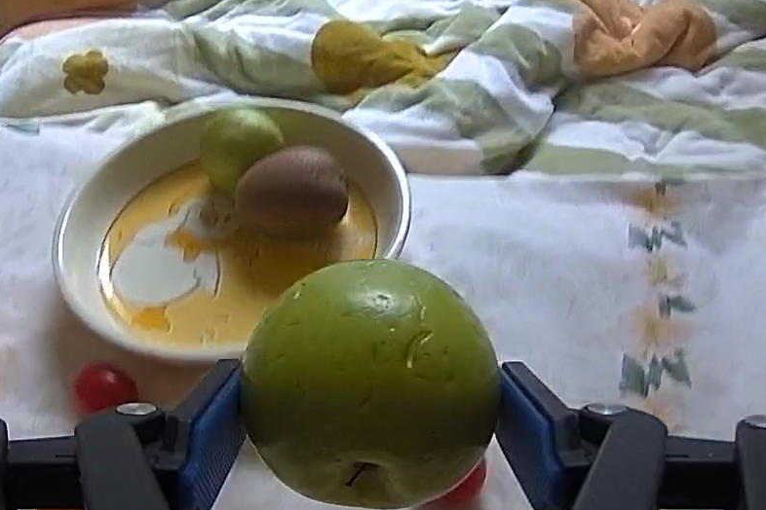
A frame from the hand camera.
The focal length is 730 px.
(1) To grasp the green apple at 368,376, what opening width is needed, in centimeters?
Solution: It measures about 4.4 cm.
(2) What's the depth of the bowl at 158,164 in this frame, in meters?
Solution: Depth: 0.440 m.
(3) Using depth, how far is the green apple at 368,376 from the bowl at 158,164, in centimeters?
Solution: roughly 35.5 cm
